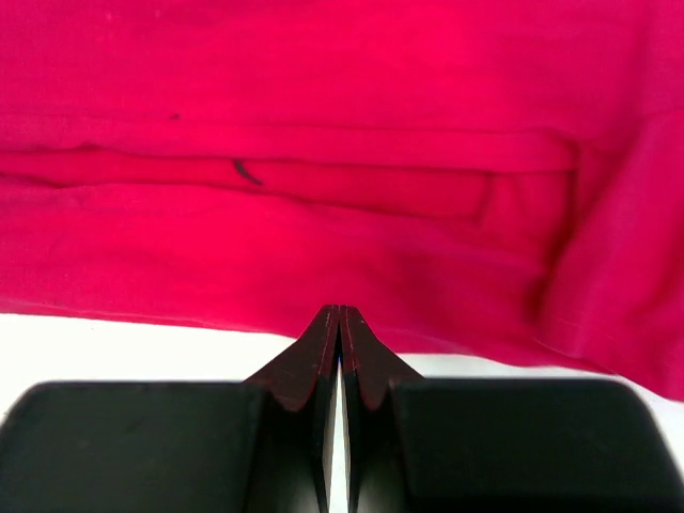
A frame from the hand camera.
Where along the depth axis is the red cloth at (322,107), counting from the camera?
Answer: 202 mm
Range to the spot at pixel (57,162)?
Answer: 213 mm
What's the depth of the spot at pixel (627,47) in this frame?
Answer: 194 mm
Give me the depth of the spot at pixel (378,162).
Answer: 209 mm
